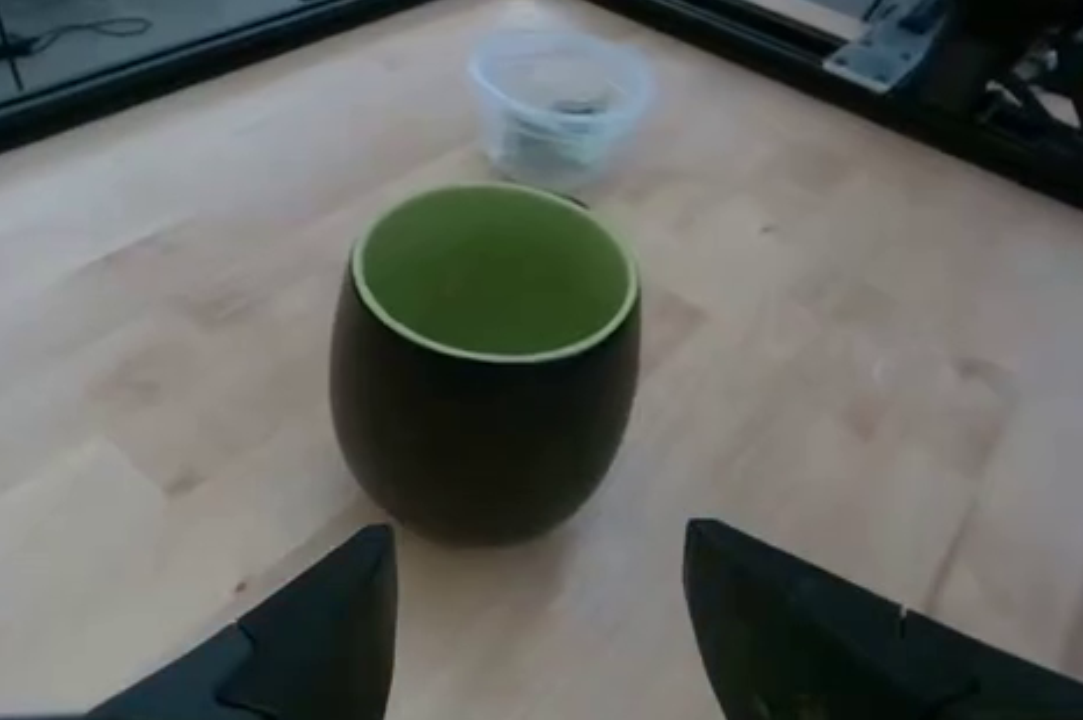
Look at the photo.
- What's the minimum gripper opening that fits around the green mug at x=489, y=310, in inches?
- 3.6in.
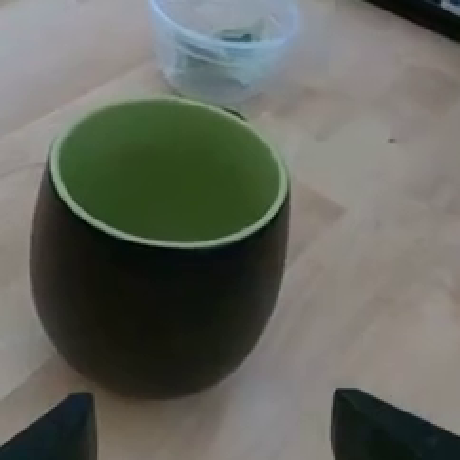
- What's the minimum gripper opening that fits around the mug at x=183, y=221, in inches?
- 3.7in.
